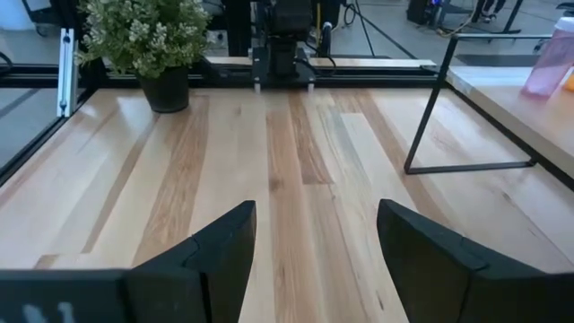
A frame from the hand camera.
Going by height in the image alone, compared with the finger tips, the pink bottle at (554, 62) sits higher.
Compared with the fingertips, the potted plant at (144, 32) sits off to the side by 0.20 m left.
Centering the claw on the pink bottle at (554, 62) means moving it 0.21 m right and 0.05 m up.
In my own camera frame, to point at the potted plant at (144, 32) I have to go up.
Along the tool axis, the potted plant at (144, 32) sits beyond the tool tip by 0.31 m.
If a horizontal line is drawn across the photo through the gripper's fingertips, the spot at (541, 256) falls below it.
